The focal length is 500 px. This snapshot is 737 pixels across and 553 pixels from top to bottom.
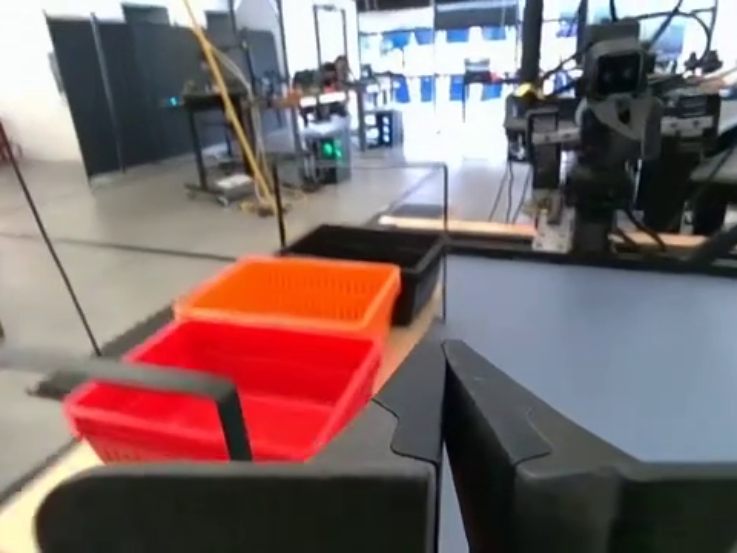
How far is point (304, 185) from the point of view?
4877mm

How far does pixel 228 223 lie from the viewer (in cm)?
433.9

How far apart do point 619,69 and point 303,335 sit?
1.366 ft

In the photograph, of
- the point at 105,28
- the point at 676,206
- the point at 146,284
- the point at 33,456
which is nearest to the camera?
the point at 676,206

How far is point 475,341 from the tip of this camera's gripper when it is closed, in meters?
0.447

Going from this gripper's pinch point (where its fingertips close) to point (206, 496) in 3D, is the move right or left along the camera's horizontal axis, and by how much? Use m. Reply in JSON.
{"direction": "left", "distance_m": 0.027}

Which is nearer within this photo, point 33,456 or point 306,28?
point 33,456

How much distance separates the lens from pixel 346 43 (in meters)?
4.925

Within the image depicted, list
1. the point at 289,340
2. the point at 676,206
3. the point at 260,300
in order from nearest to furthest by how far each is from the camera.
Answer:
the point at 289,340 < the point at 260,300 < the point at 676,206

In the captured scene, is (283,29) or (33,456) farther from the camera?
(283,29)

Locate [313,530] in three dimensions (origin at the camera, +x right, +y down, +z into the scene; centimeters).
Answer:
(-0.4, 1.8, 3.5)

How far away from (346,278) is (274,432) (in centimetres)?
15.7

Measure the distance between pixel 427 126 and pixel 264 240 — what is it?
2.206m

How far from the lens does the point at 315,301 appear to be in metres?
0.472

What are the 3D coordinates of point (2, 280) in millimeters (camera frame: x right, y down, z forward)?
(-2436, 26, 3405)

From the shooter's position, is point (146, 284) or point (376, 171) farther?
point (376, 171)

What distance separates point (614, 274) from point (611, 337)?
18.5 centimetres

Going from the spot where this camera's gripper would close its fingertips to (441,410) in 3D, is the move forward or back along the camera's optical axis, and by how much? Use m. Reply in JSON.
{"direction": "back", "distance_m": 0.033}

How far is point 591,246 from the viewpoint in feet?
2.346

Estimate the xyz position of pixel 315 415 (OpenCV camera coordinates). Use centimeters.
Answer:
(-3.8, 10.1, 36.2)

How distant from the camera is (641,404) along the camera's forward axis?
16.49 inches

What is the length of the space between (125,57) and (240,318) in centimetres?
595.3

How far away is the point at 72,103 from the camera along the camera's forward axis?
5093mm

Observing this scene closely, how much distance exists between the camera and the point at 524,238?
0.790 meters

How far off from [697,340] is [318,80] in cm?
483.1

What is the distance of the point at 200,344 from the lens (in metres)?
0.382

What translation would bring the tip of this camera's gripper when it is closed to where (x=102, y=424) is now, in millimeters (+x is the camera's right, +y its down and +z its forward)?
(-161, 61, 167)
